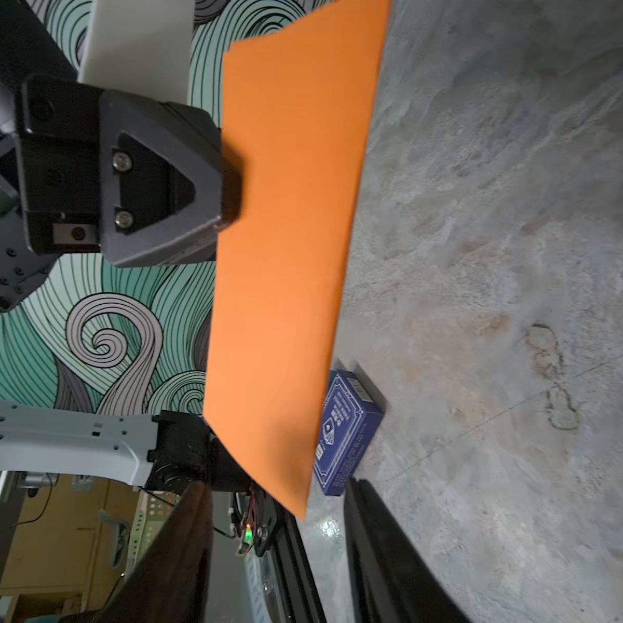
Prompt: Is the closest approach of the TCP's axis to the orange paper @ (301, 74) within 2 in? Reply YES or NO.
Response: NO

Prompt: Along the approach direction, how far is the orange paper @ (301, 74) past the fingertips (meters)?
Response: 0.041 m in the pointing direction.

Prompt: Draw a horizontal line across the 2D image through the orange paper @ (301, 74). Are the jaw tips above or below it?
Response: The jaw tips appear below the orange paper @ (301, 74) in the 2D image.

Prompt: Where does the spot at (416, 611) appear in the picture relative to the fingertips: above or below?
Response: In the picture, the spot at (416, 611) is below the fingertips.

